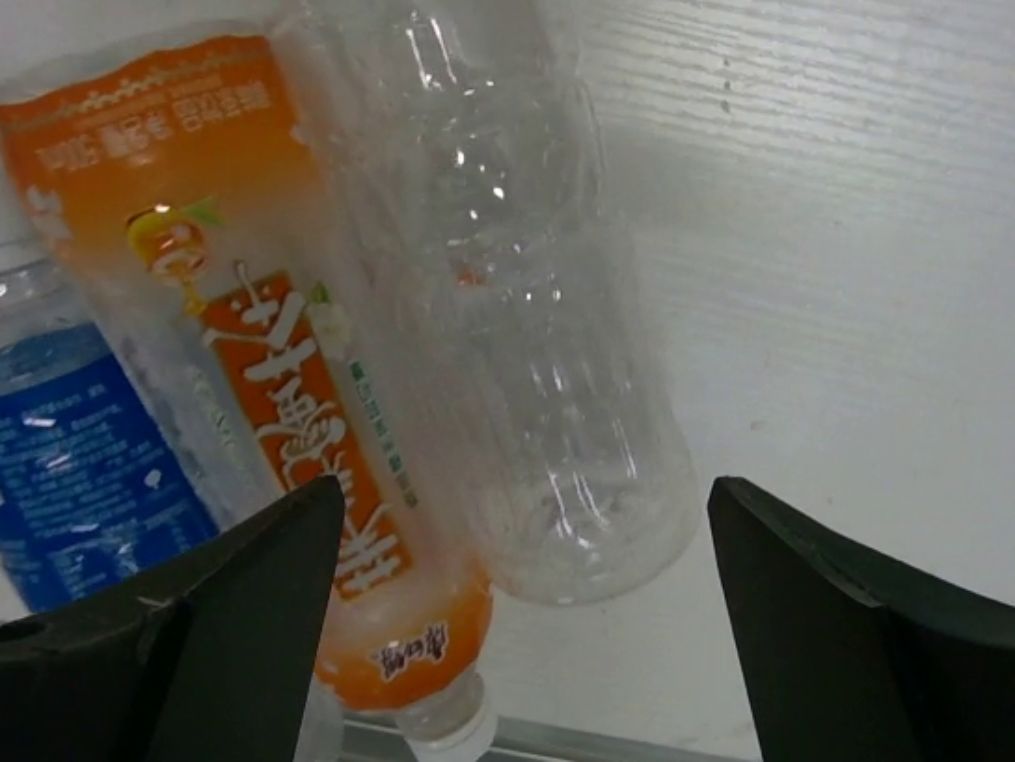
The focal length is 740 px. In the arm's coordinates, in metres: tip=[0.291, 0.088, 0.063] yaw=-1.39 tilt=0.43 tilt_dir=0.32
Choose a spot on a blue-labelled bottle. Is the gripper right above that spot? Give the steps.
Blue-labelled bottle: pixel (66, 476)
Where the gripper would land: (539, 359)
Error right in the picture ≈ -0.110 m
Error up in the picture ≈ -0.009 m
Picture right, in the arm's axes = (cos(yaw), sin(yaw)) = (cos(-1.39), sin(-1.39)) = (0.180, -0.984)
Picture up, in the arm's axes = (-sin(yaw), cos(yaw)) = (0.984, 0.180)
Move = error right * picture right + error up * picture up = -0.110 * (0.180, -0.984) + (-0.009) * (0.984, 0.180) = (-0.029, 0.107) m
Goal = tip + move = (0.291, 0.088) + (-0.029, 0.107) = (0.262, 0.195) m
Distance to move = sqrt((-0.029)^2 + 0.107^2) = 0.111 m
Lined up (within 0.02 m)? 0.111 >= 0.02, so no
